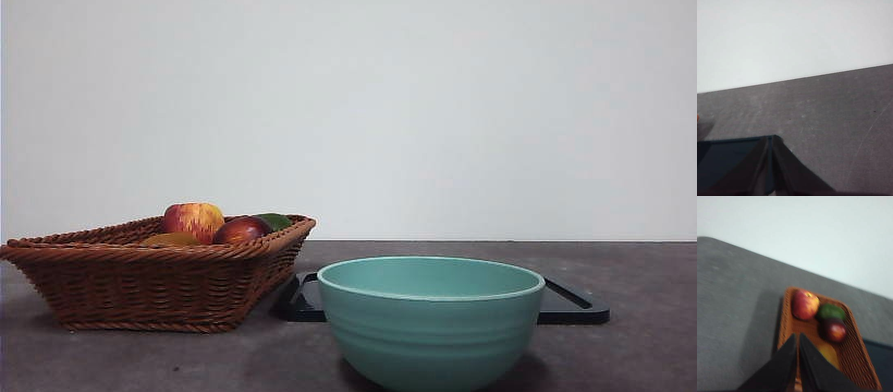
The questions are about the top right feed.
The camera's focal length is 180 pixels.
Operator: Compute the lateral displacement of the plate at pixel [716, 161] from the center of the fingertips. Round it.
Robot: left: 5 inches
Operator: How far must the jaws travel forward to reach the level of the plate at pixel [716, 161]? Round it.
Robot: around 10 inches
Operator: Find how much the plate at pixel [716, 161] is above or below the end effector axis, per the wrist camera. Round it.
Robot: down: 10 inches
